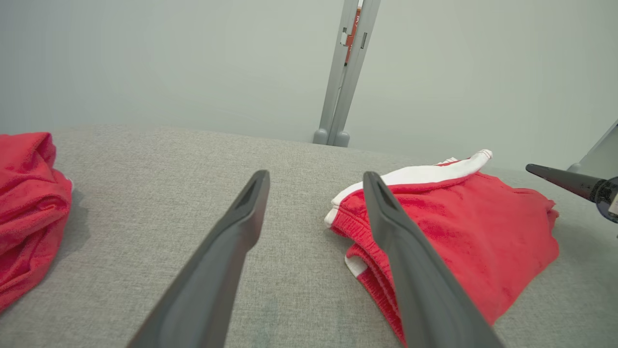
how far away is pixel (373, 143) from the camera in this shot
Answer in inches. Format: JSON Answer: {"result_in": 28.1}
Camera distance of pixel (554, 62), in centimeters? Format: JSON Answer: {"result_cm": 59.6}
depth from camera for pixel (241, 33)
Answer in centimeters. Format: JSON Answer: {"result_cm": 51.8}
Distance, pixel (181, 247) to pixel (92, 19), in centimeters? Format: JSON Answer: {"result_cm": 59.6}
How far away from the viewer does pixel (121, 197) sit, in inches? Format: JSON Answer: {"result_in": 8.3}
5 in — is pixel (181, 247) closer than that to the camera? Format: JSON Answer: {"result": false}
